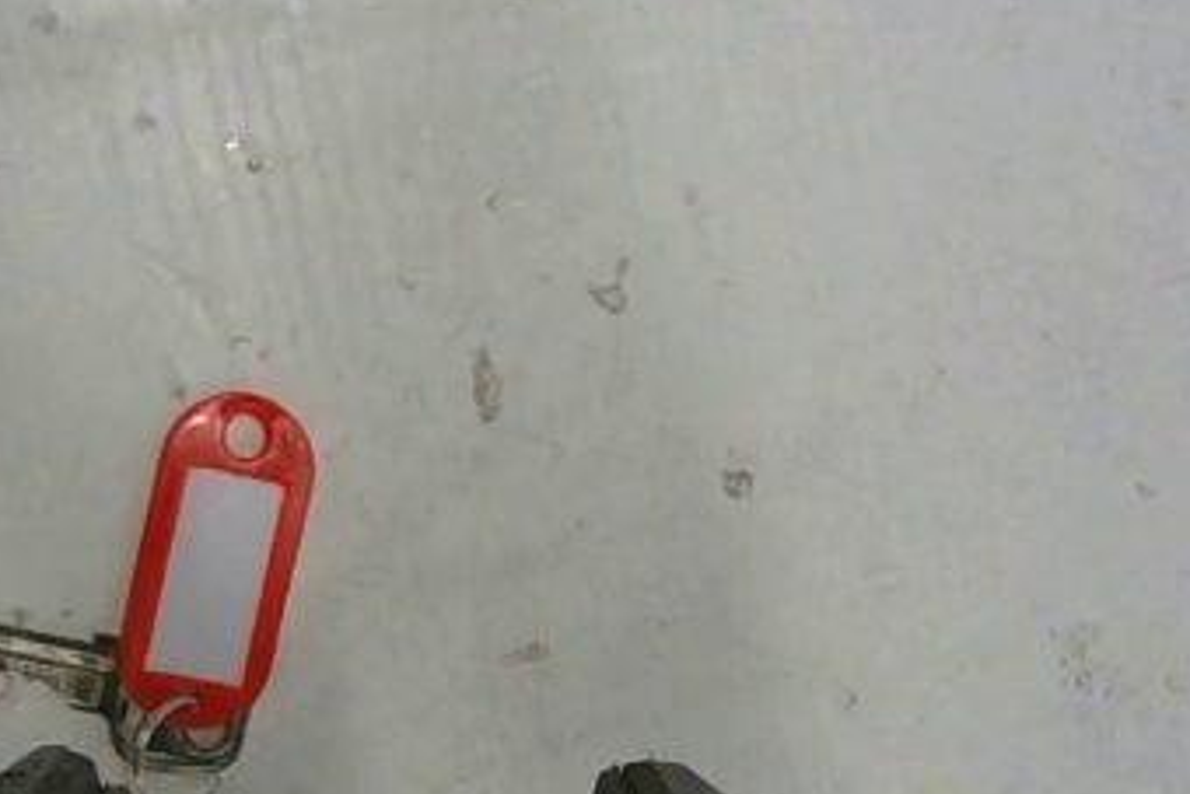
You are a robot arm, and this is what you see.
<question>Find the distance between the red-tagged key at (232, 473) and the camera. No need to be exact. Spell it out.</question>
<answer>nine inches</answer>
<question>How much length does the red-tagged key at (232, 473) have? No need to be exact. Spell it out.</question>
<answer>two inches</answer>
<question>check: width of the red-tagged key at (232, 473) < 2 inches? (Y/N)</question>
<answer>Y</answer>
